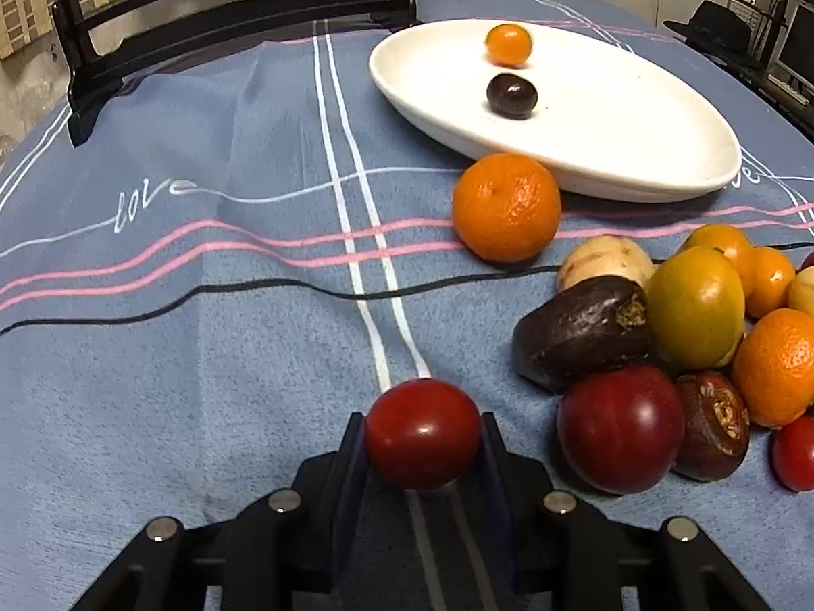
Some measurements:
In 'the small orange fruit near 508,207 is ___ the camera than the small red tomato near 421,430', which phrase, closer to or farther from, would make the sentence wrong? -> Closer to.
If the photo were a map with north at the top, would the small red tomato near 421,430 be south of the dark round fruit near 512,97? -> Yes.
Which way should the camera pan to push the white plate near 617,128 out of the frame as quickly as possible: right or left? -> Left.
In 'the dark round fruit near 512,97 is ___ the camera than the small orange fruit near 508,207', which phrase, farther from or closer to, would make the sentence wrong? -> Closer to.
